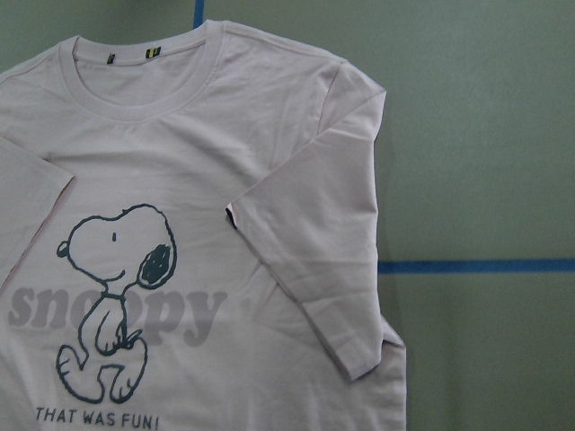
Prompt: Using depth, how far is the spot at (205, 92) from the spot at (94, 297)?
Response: 21.7 centimeters

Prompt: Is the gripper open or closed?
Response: Can't tell, no gripper visible

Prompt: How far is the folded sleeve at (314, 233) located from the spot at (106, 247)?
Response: 19.2 centimeters

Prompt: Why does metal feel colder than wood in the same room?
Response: Metal conducts heat away from your skin faster than wood does.

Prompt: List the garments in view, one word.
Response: T-shirt

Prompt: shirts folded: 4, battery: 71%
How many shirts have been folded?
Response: 4 shirts

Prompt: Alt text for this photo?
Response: A pale T-shirt with a cartoon dog print lies on a green surface with blue lines, its sleeves folded inward.

